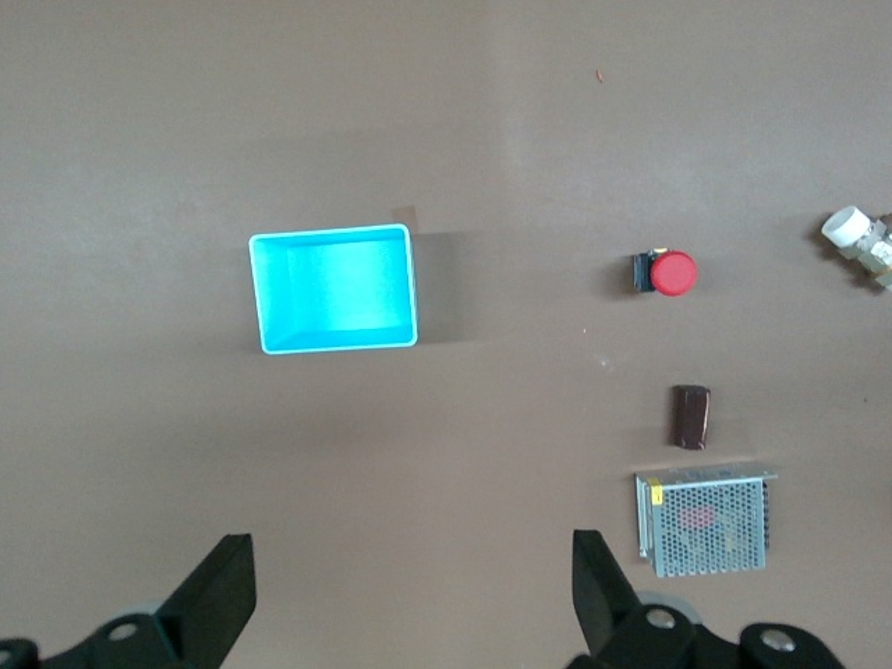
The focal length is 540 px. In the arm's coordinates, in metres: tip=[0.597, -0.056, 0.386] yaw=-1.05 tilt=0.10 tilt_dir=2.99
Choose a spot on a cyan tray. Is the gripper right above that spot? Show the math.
Cyan tray: at (333, 291)
Spot straight below the gripper: (464, 336)
Offset right in the image ~ -0.133 m
Offset up in the image ~ 0.049 m
Image right, in the arm's axes = (cos(yaw), sin(yaw)) = (cos(-1.05), sin(-1.05)) = (0.498, -0.867)
Image up, in the arm's axes = (-sin(yaw), cos(yaw)) = (0.867, 0.498)
Move = offset right * image right + offset up * image up = -0.133 * (0.498, -0.867) + 0.049 * (0.867, 0.498) = (-0.024, 0.140) m
New position = tip + move = (0.597, -0.056) + (-0.024, 0.140) = (0.573, 0.084) m
Length of the move = sqrt((-0.024)**2 + 0.140**2) = 0.142 m
Lined up (within 0.02 m)? 0.142 >= 0.02, so no
